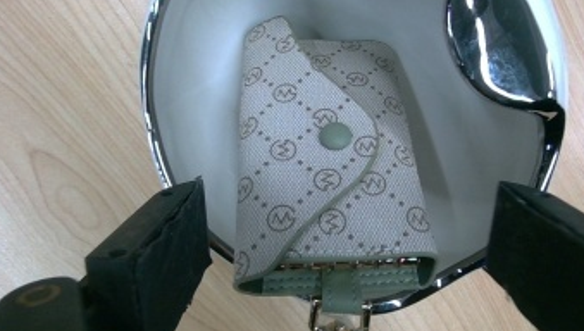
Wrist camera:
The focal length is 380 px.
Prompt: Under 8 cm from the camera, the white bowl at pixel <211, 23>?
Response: No.

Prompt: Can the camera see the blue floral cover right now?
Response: No.

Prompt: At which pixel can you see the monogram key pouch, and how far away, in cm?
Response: <331, 178>, 11.4 cm

